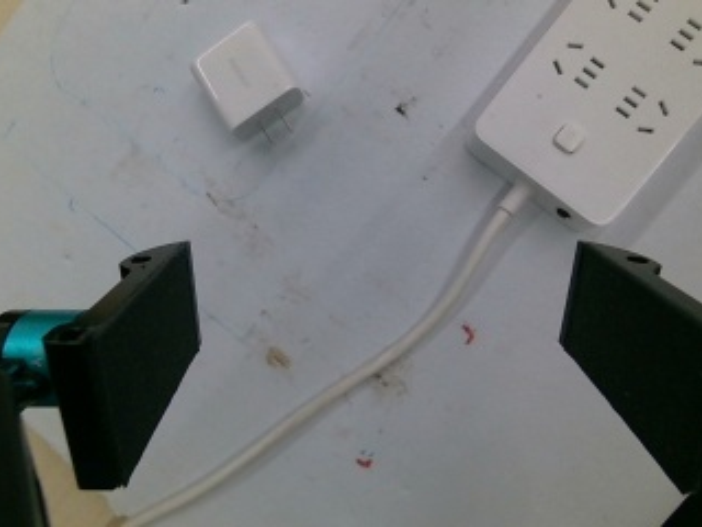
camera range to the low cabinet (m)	Low cabinet not found
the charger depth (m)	0.263
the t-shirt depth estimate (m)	Not in the image
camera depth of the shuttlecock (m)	Not in frame
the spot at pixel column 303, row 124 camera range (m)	0.287
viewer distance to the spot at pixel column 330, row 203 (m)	0.284
